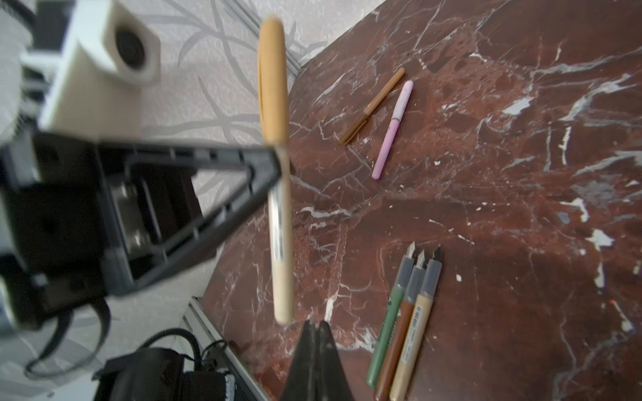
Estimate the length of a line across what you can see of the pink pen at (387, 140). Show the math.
Actual size ≈ 14.1 cm
Endpoints: (374, 178), (409, 80)
Size in pixels = sqrt((409 - 374)^2 + (178 - 80)^2) = 104 px
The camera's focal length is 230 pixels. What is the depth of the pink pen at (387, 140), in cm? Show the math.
Depth = focal length * actual size / size in pixels = 230 * 14.1 / 104 = 31.2 cm
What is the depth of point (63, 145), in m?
0.089
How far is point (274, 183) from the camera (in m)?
0.106
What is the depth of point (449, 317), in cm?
17.9
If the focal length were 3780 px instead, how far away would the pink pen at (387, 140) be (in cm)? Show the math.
Depth = focal length * actual size / size in pixels = 3780 * 14.1 / 104 = 512.5 cm
